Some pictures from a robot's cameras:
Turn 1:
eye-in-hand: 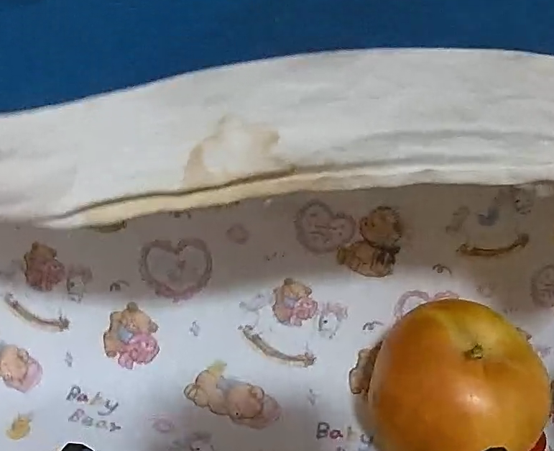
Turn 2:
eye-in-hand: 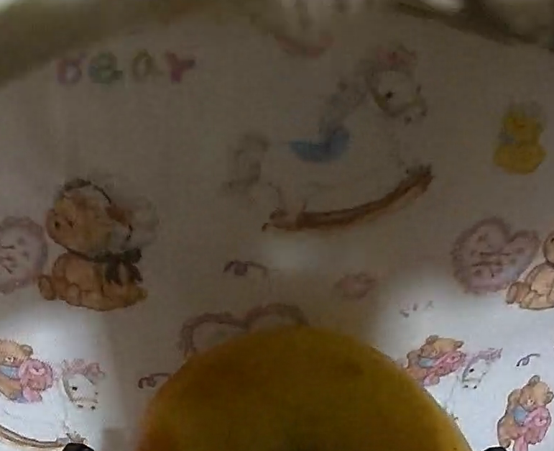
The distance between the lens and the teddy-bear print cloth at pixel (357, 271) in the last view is 11 centimetres.
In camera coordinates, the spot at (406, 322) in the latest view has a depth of 12 centimetres.
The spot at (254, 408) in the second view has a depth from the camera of 8 centimetres.
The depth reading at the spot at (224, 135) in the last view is 9 centimetres.
